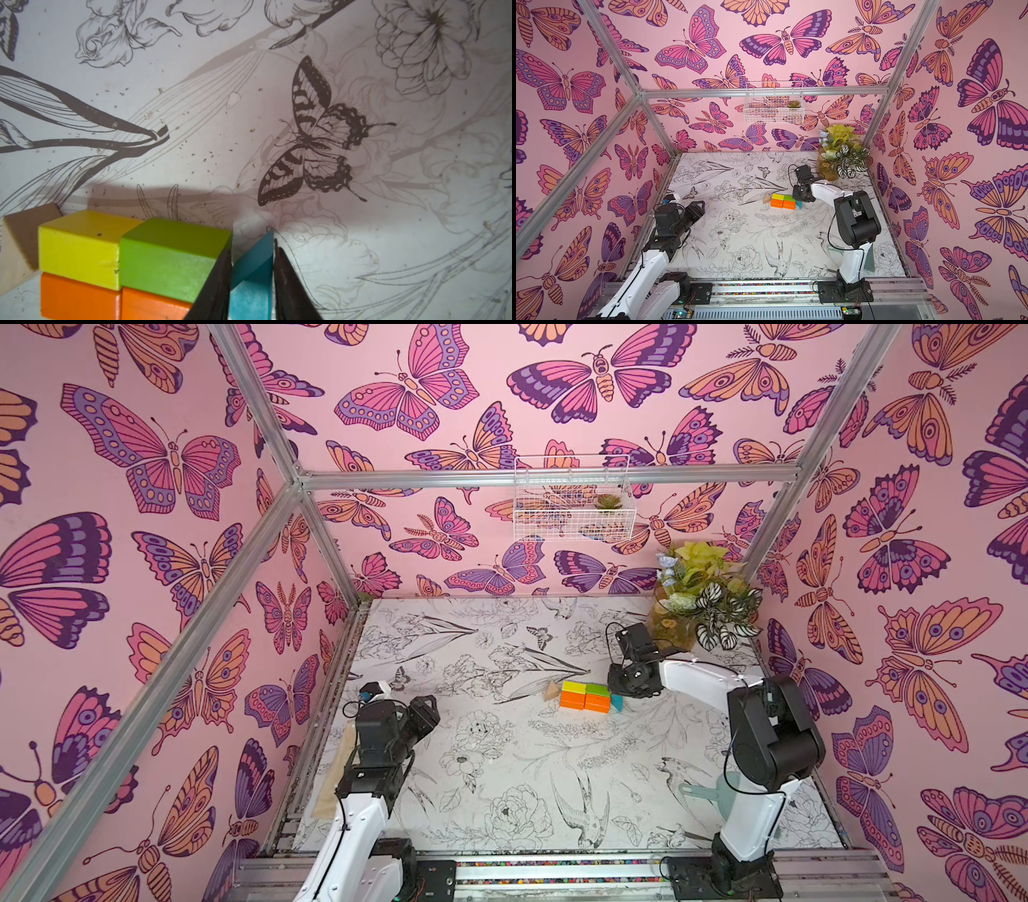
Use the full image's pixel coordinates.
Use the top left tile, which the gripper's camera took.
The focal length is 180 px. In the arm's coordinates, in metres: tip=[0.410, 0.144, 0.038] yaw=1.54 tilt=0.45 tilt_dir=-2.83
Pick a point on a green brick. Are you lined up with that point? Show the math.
Green brick: pixel (171, 248)
Going straight down, the gripper lands at: (258, 236)
Gap right in the picture: about -0.045 m
Gap up in the picture: about 0.002 m
Picture right, in the arm's axes = (cos(yaw), sin(yaw)) = (cos(1.54), sin(1.54)) = (0.031, 1.000)
Picture up, in the arm's axes = (-sin(yaw), cos(yaw)) = (-1.000, 0.031)
Move = gap right * picture right + gap up * picture up = -0.045 * (0.031, 1.000) + 0.002 * (-1.000, 0.031) = (-0.003, -0.045) m
Target = tip + move = (0.410, 0.144) + (-0.003, -0.045) = (0.407, 0.099) m
Distance to move = sqrt((-0.003)^2 + (-0.045)^2) = 0.045 m
Lined up (within 0.02 m)? 0.045 >= 0.02, so no
